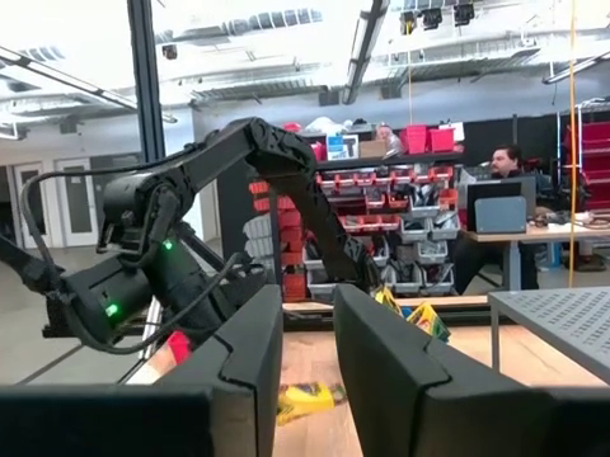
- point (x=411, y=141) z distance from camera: 235.3 cm.
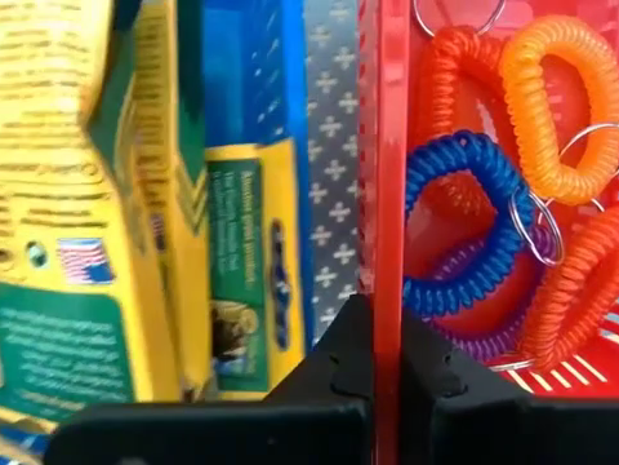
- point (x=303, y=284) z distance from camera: 10.7 cm.
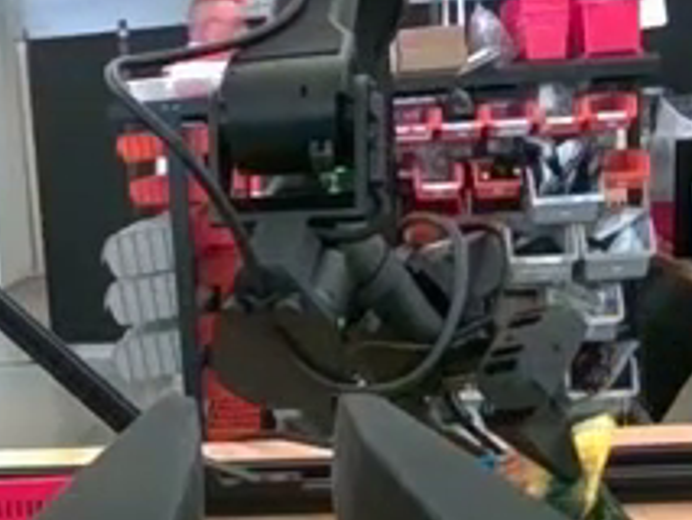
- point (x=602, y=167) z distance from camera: 242.0 cm.
